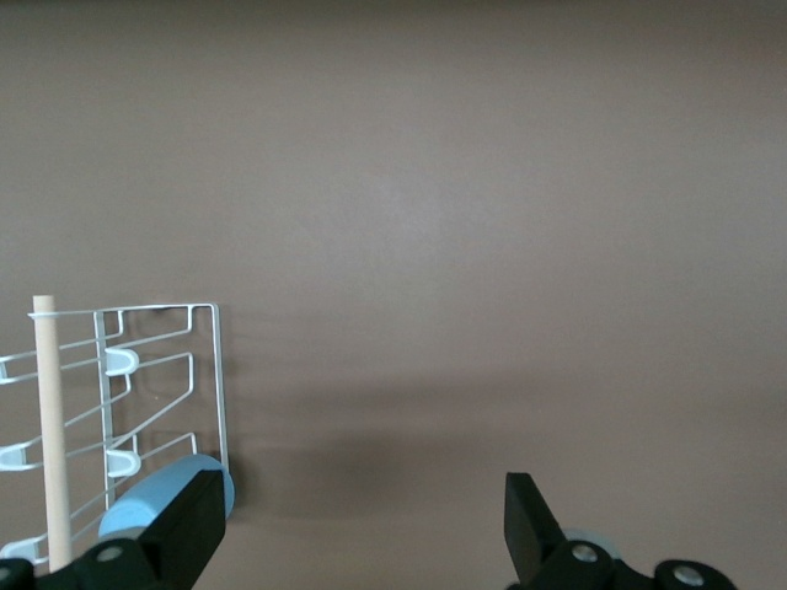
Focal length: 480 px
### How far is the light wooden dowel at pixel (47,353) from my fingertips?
305 mm

